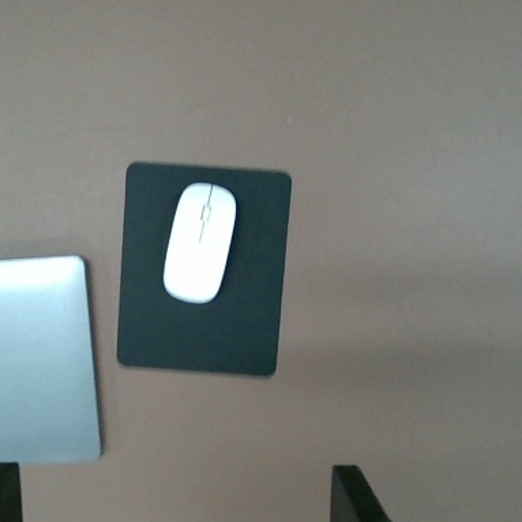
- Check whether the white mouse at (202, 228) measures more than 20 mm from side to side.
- yes
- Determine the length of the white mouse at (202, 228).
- 117 mm
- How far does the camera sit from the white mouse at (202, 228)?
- 507 mm
